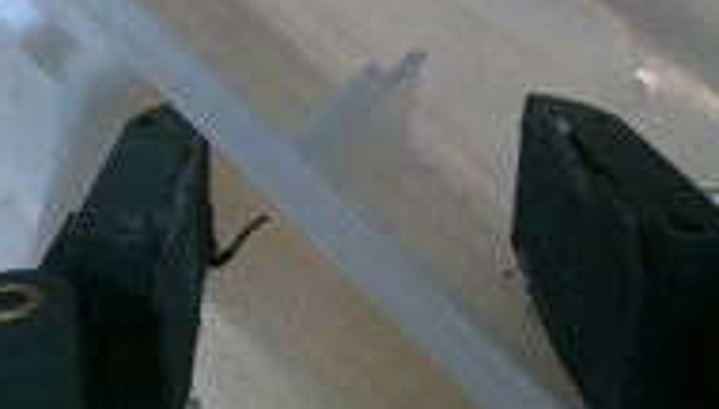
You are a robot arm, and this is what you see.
I want to know how far the spot at pixel (569, 20) is from the spot at pixel (683, 195). Answer in cm. Just the number.
11.2
How far is it from the spot at pixel (448, 251) over to the spot at pixel (531, 17) in cm? Just the number.
5.6
Tell me how far into the scene the spot at pixel (690, 316) sits, measured from the camera. Answer in cm. Just the number.
7.8
Estimate how far from the lens the spot at pixel (263, 259) is. Answer in cm. Just the number.
17.7
How long would a straight line from the spot at pixel (561, 225) to the spot at pixel (690, 316) be in cm? Just the number.
1.9
How far is the spot at pixel (561, 225) from me, looking through this camera in cm? Just the number.
9.4
